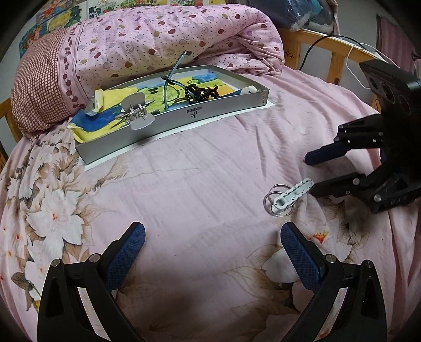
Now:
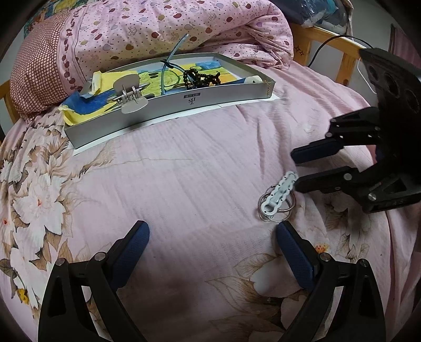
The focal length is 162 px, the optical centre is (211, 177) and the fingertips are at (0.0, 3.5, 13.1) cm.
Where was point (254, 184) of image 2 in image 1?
[258, 185]
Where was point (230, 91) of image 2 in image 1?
[229, 103]
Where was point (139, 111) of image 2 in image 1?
[147, 127]
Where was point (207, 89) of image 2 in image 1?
[207, 102]
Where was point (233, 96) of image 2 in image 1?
[231, 107]
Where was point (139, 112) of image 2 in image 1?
[147, 127]
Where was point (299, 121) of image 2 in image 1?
[294, 124]
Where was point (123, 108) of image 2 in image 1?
[132, 124]
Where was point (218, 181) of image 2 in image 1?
[226, 185]
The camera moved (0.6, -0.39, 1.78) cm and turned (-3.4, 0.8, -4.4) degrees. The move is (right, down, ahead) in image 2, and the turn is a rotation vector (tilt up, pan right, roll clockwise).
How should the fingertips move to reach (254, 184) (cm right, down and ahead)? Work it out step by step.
Same point in image 1: (258, 185)
Lens distortion: small
Corrected for the turn = (258, 185) rotated by (3.4, -0.8, 4.4) degrees = (255, 179)
Disparity in y = 179 - 184 = -5 px, too small to triangulate
Depth: about 14.0 cm
Right of the camera = (x - centre x) * depth / focal length = (254 - 211) * 14.0 / 162 = 3.7 cm
Down from the camera = (y - centre y) * depth / focal length = (184 - 177) * 14.0 / 162 = 0.6 cm
From the fingertips = (right, down, depth) - fingertips = (3.7, 0.6, 14.0) - (0.0, 3.5, 13.1) = (3.7, -2.9, 0.9) cm
Is that point where the fingertips would close? no
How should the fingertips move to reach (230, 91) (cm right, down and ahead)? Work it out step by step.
Same point in image 1: (229, 103)
Lens distortion: too large to triangulate
Depth: about 21.8 cm
Right of the camera: about 2.9 cm
Down from the camera: about -12.9 cm
From the fingertips = (right, down, depth) - fingertips = (2.9, -12.9, 21.8) - (0.0, 3.5, 13.1) = (2.9, -16.4, 8.7) cm
Is that point where the fingertips would close? no
